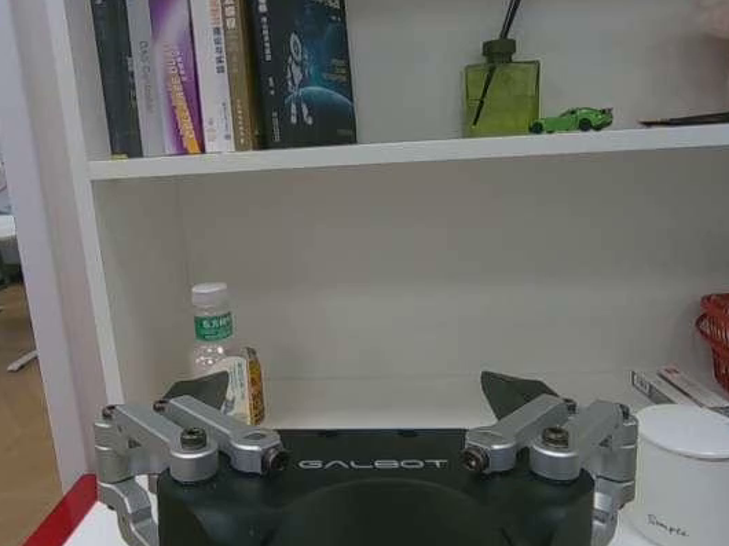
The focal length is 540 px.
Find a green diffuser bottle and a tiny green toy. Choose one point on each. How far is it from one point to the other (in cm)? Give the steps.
Green diffuser bottle: pixel (501, 92), depth: about 64.2 cm
Tiny green toy: pixel (572, 121), depth: about 49.0 cm
Offset across the image: about 7.4 cm
Depth offset = 64.2 - 49.0 = 15.2 cm
Distance = sqrt(offset across the image^2 + depth offset^2) = sqrt(7.4^2 + 15.2^2) = 16.9 cm
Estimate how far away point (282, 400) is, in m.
0.717
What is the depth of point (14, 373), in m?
2.698
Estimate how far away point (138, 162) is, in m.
0.499
